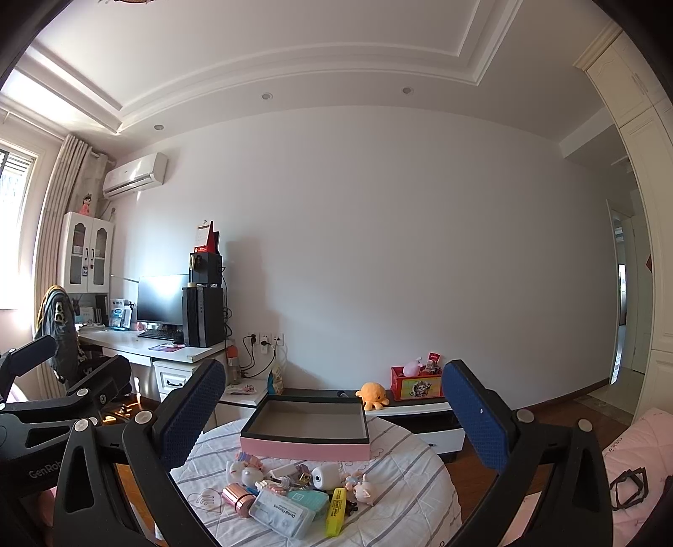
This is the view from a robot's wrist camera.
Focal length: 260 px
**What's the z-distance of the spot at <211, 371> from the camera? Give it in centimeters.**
around 9.6 centimeters

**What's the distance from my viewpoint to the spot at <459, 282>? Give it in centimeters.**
around 165.8 centimeters

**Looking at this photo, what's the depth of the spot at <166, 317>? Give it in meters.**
around 1.596 meters

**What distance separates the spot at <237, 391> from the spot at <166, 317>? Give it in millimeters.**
around 765 millimeters

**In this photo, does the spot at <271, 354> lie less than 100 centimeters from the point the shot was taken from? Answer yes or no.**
no

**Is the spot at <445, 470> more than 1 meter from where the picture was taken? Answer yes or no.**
no

